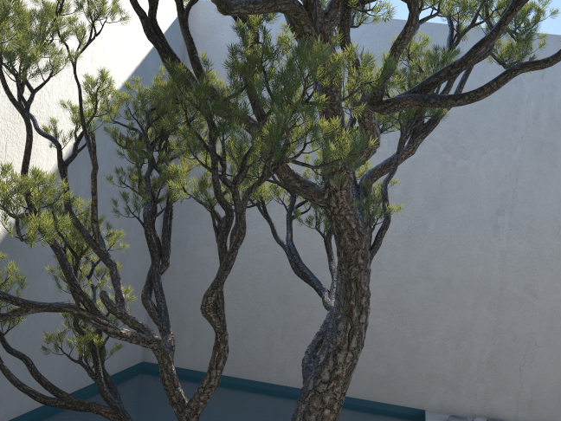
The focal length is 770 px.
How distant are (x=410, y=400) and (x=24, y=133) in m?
3.25

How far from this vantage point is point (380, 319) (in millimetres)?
5499

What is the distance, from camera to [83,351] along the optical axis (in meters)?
2.91

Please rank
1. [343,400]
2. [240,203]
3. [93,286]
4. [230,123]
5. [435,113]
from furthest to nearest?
[93,286] > [435,113] > [343,400] > [240,203] > [230,123]

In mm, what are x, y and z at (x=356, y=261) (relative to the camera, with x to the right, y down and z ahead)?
(266, 178, 2676)

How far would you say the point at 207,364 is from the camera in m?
5.72

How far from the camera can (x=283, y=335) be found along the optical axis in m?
5.62

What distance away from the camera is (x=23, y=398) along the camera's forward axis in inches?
160

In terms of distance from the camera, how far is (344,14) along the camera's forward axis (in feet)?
7.27

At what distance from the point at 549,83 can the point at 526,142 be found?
43 cm

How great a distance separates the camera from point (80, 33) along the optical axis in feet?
9.73

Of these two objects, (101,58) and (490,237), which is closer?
(101,58)

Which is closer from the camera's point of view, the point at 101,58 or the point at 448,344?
the point at 101,58

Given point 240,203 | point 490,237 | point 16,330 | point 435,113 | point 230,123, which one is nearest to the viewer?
point 230,123

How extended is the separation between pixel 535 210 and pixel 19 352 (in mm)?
3704

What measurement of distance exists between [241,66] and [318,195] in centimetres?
56

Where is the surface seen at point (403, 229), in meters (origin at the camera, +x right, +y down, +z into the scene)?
(0.88, 0.13, 5.49)

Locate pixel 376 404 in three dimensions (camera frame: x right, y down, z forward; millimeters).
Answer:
(694, 1411, 5482)

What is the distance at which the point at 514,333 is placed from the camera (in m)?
5.32

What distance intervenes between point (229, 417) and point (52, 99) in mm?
2164

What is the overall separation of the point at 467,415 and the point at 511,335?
65cm

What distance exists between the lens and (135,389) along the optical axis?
16.8 ft

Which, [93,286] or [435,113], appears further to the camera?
[93,286]
